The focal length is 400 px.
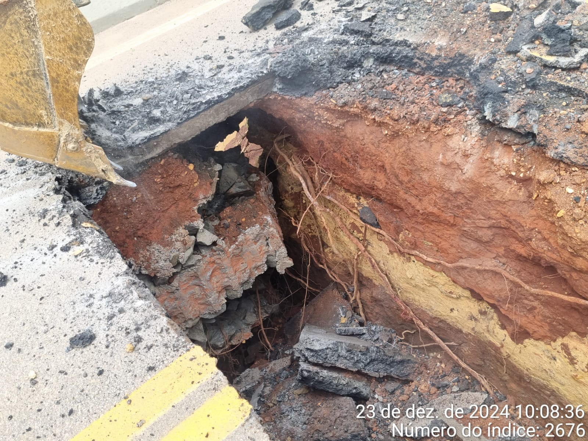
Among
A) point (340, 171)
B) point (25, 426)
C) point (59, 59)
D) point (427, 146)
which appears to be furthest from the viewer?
point (340, 171)

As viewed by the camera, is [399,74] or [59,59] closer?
[59,59]

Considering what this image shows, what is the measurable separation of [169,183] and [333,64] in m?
1.44

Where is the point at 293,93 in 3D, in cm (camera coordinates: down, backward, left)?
(-89, -281, 0)

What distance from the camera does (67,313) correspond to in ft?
6.41

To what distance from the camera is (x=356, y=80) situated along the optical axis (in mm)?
2693

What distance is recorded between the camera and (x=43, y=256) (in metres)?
2.22

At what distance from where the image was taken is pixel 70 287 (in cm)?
205

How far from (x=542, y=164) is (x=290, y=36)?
1.99 m

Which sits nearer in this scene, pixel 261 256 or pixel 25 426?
pixel 25 426

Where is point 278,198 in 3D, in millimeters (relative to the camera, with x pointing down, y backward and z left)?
(-216, -3953, 150)

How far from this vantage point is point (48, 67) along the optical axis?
205 cm

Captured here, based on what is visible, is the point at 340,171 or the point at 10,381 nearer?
the point at 10,381

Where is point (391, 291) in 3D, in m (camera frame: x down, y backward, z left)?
(0.55, -3.09, -0.75)

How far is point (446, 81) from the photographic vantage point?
2471mm

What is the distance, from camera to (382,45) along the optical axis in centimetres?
270

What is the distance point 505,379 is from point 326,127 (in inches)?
83.2

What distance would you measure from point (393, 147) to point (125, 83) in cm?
214

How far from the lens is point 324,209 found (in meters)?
3.21

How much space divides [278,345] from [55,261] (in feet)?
7.67

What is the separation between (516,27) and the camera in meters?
2.40

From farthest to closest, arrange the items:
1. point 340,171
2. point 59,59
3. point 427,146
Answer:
point 340,171
point 427,146
point 59,59

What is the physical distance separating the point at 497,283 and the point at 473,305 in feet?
0.99
